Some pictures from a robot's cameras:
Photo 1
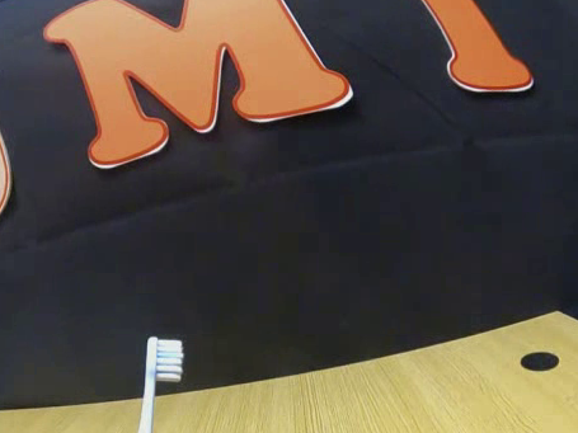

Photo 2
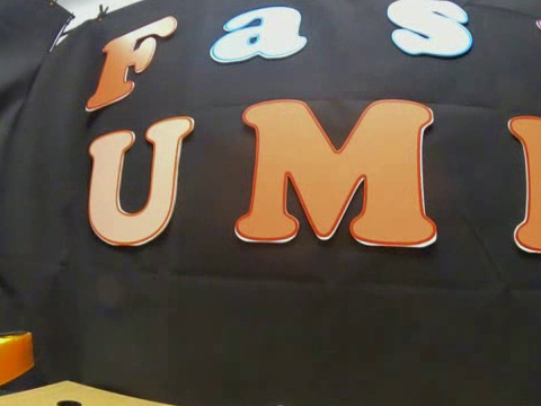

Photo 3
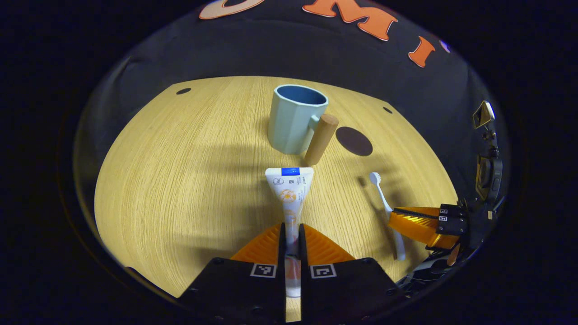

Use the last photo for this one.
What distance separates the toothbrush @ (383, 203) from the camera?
7.6 inches
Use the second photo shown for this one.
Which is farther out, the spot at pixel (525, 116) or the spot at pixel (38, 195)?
the spot at pixel (38, 195)
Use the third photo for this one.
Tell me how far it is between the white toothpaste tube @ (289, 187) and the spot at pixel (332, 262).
3.6 inches
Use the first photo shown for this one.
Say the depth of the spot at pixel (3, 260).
22.0 inches
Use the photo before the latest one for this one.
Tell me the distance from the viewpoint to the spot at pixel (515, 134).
23.5 inches
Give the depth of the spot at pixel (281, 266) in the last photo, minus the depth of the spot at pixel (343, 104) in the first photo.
-18.4 inches
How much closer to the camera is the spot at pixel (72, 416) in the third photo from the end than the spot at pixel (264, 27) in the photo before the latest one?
12.8 inches
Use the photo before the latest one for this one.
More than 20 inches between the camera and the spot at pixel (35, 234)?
yep
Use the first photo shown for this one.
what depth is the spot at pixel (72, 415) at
21.1 inches
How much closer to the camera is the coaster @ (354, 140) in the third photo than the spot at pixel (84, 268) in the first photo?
9.9 inches
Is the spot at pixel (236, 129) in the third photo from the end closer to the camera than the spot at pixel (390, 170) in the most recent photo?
nope
